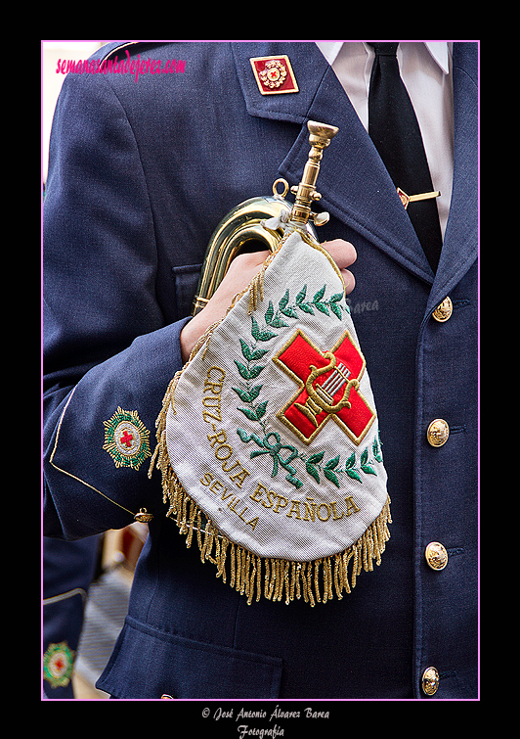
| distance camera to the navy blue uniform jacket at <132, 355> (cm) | 82 |
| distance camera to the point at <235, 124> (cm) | 86 |
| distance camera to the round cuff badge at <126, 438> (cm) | 82 |
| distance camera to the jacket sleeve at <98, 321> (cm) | 85 |
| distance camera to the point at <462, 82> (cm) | 89 |
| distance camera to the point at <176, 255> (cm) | 87 |
